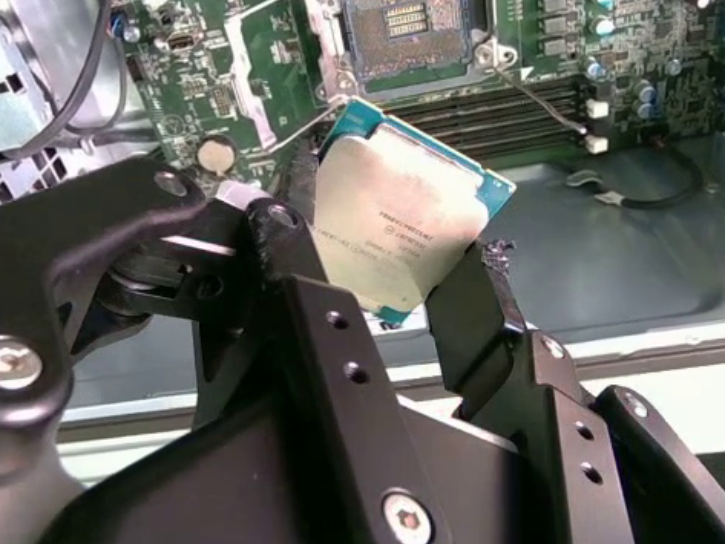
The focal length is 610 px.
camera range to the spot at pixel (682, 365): 221 millimetres.
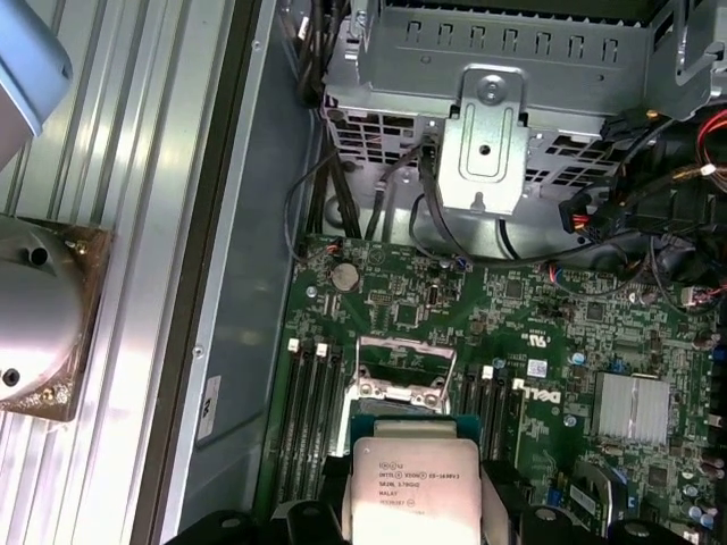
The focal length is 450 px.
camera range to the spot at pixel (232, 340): 239 millimetres.
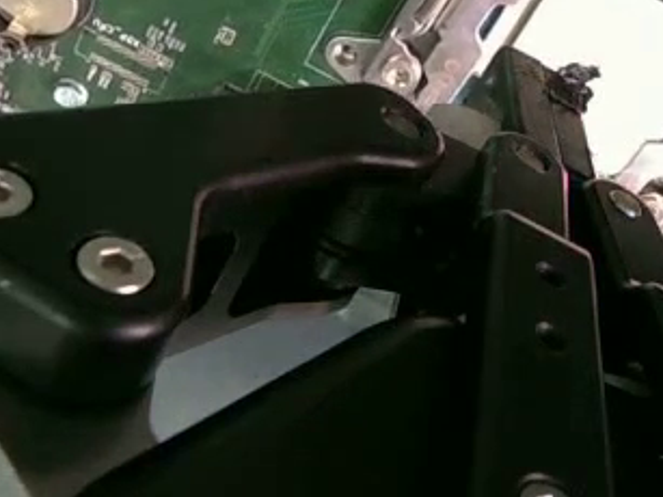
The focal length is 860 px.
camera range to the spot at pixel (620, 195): 124 millimetres.
